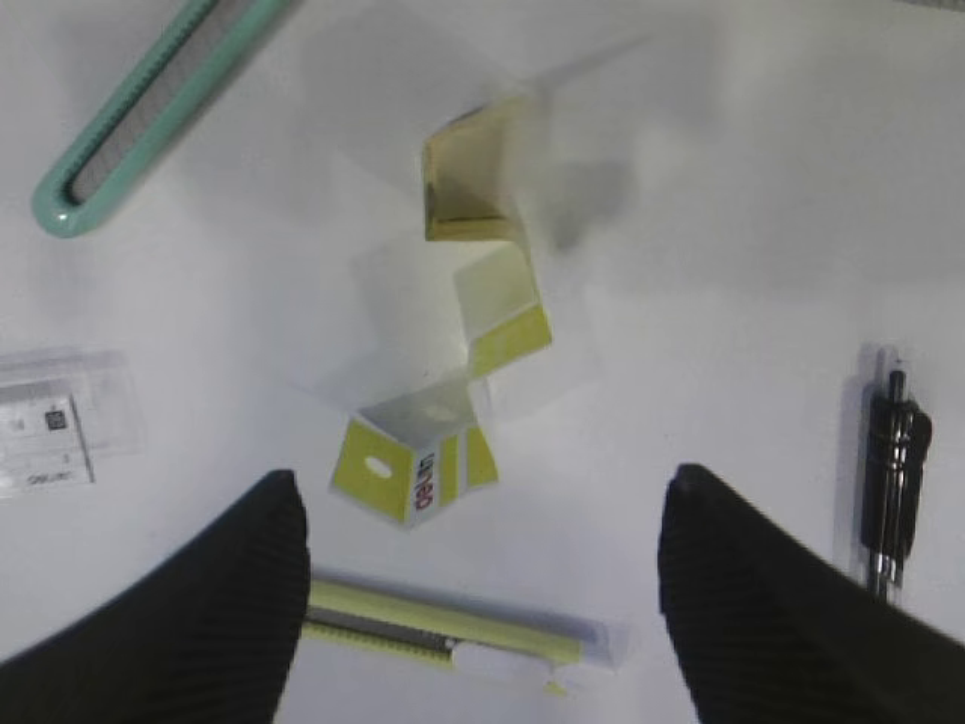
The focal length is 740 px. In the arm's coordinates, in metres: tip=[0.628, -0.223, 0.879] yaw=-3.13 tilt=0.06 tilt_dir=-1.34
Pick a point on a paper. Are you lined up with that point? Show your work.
Paper: pixel (469, 317)
Where the gripper would land: (476, 361)
Error right in the picture ≈ -0.002 m
Error up in the picture ≈ 0.000 m
Picture right, in the arm's axes = (cos(yaw), sin(yaw)) = (cos(-3.13), sin(-3.13)) = (-1.000, -0.012)
Picture up, in the arm's axes = (-sin(yaw), cos(yaw)) = (0.012, -1.000)
Move = error right · picture right + error up · picture up = -0.002 · (-1.000, -0.012) + 0.000 · (0.012, -1.000) = (0.002, 0.000) m
Goal = tip + move = (0.628, -0.223) + (0.002, 0.000) = (0.630, -0.223) m
Length of the move = √(0.002² + 0.000²) = 0.002 m
Lined up (within 0.02 m)? 0.002 < 0.02, so yes
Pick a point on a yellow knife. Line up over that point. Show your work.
Yellow knife: pixel (454, 635)
Where the gripper would land: (476, 361)
Error right in the picture ≈ -0.006 m
Error up in the picture ≈ -0.090 m
Picture right, in the arm's axes = (cos(yaw), sin(yaw)) = (cos(-3.13), sin(-3.13)) = (-1.000, -0.012)
Picture up, in the arm's axes = (-sin(yaw), cos(yaw)) = (0.012, -1.000)
Move = error right · picture right + error up · picture up = -0.006 · (-1.000, -0.012) + (-0.090) · (0.012, -1.000) = (0.005, 0.090) m
Goal = tip + move = (0.628, -0.223) + (0.005, 0.090) = (0.633, -0.133) m
Length of the move = √(0.005² + 0.090²) = 0.090 m
Lined up already (within 0.02 m)? 0.090 ≥ 0.02, so no
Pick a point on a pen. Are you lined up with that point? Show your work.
Pen: pixel (890, 469)
Where the gripper would land: (476, 361)
Error right in the picture ≈ 0.112 m
Error up in the picture ≈ -0.038 m
Picture right, in the arm's axes = (cos(yaw), sin(yaw)) = (cos(-3.13), sin(-3.13)) = (-1.000, -0.012)
Picture up, in the arm's axes = (-sin(yaw), cos(yaw)) = (0.012, -1.000)
Move = error right · picture right + error up · picture up = 0.112 · (-1.000, -0.012) + (-0.038) · (0.012, -1.000) = (-0.112, 0.037) m
Goal = tip + move = (0.628, -0.223) + (-0.112, 0.037) = (0.516, -0.186) m
Length of the move = √((-0.112)² + 0.037²) = 0.118 m
Lined up (within 0.02 m)? 0.118 ≥ 0.02, so no
